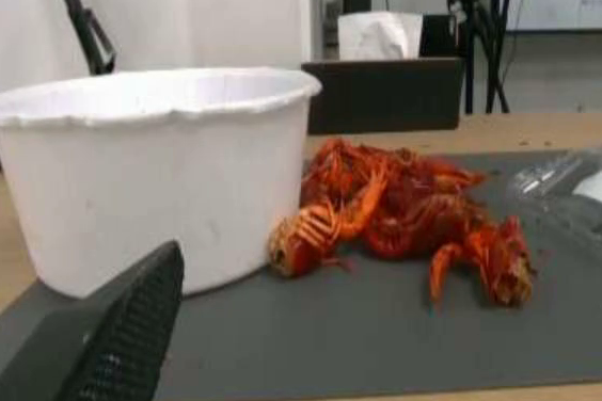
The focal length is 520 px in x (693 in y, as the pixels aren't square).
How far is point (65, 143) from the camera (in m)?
0.28
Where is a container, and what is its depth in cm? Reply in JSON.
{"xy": [123, 161], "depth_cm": 28.4}
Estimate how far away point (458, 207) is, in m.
0.35
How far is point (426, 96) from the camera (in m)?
0.76
